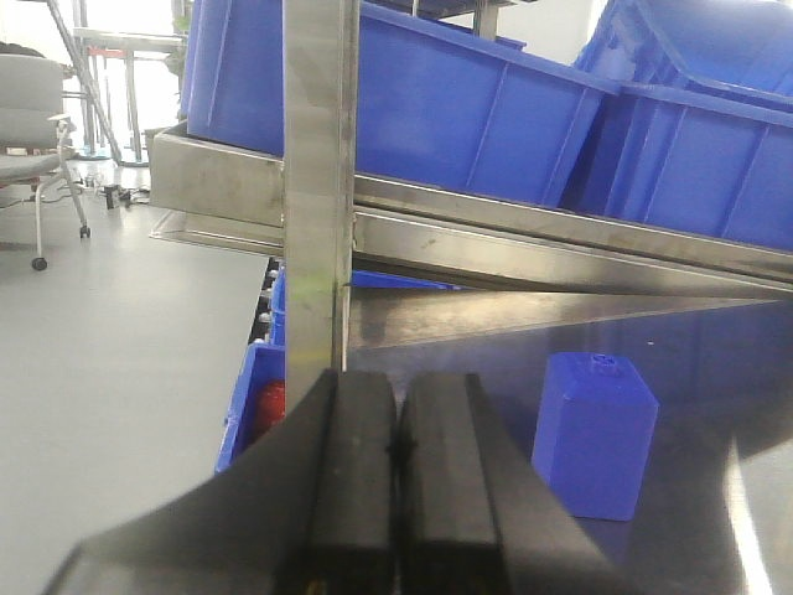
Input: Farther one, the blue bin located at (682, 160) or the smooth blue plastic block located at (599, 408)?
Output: blue bin
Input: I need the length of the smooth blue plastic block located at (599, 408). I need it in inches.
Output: 3.2
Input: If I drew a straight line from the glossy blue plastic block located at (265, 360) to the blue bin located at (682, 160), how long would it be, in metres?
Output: 0.811
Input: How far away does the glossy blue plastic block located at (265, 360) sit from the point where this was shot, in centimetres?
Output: 118.9
